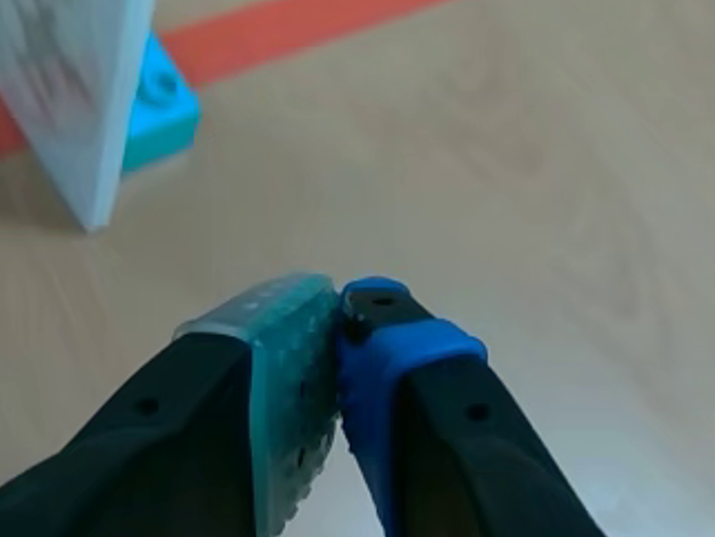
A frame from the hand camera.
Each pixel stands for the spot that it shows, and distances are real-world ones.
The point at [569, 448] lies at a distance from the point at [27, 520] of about 19.2 centimeters.
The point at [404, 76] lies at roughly 28.0 centimeters from the camera.
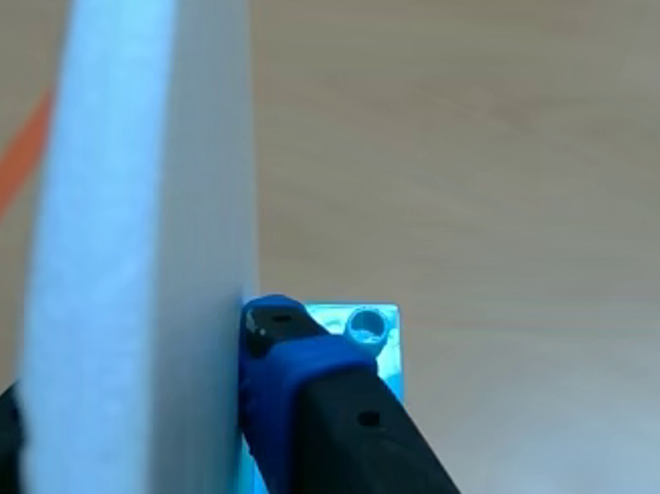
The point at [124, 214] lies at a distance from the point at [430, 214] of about 29.0 centimeters.
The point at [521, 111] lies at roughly 38.3 centimeters from the camera.
